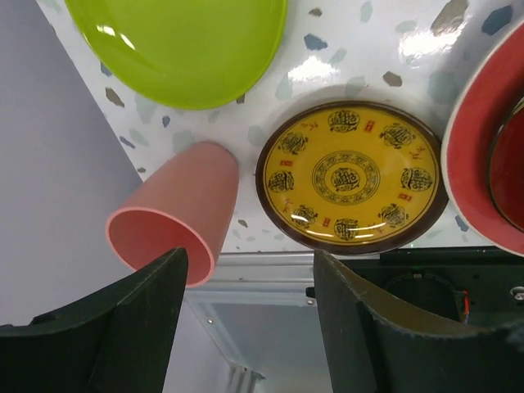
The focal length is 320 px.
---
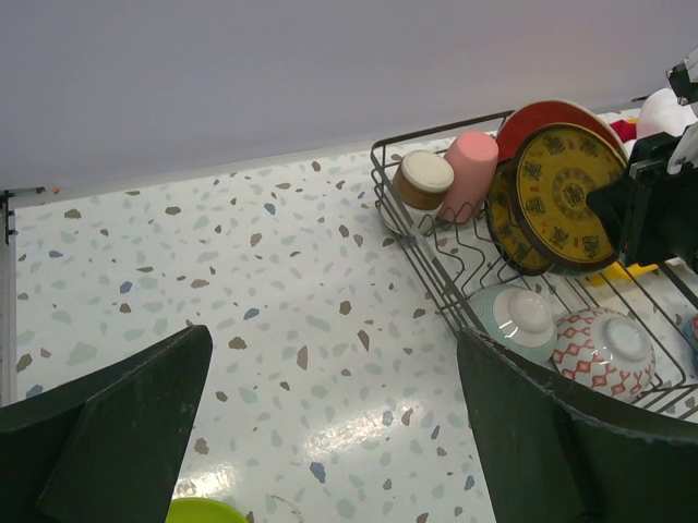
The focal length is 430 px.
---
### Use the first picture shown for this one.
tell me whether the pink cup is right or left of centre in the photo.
left

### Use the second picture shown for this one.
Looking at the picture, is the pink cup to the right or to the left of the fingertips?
right

